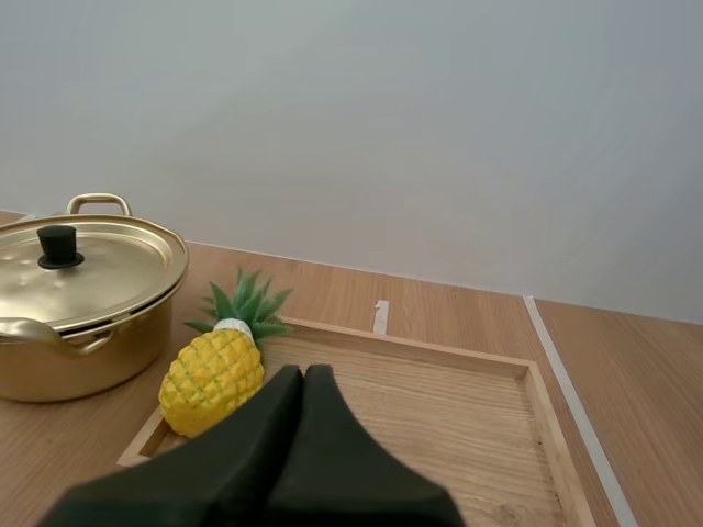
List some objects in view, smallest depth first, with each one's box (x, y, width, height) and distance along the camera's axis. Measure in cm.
yellow toy pineapple: [158, 268, 134, 170]; 24.3 cm
gold pot: [0, 194, 188, 208]; 28.0 cm
wooden tray: [119, 319, 475, 208]; 30.1 cm

